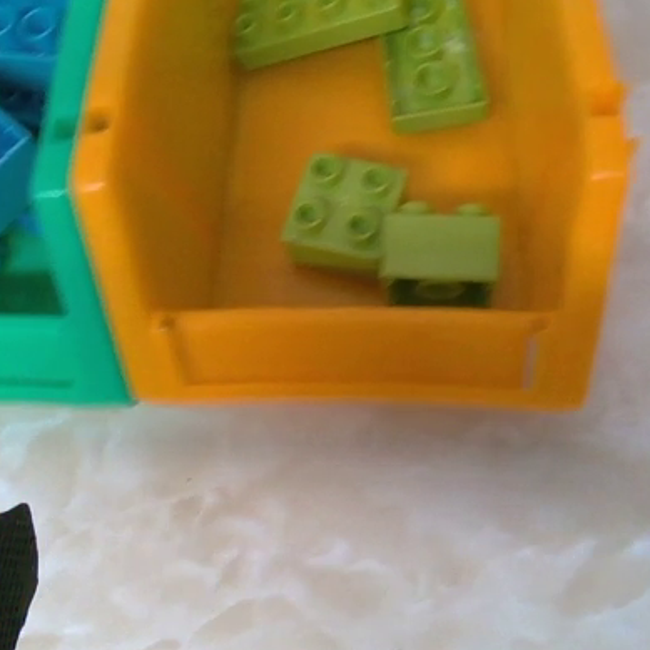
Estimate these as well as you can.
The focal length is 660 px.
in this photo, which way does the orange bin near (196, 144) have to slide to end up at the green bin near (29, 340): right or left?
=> left
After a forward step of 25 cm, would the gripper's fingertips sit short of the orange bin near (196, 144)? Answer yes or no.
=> no
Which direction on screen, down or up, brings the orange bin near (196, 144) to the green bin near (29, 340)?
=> down
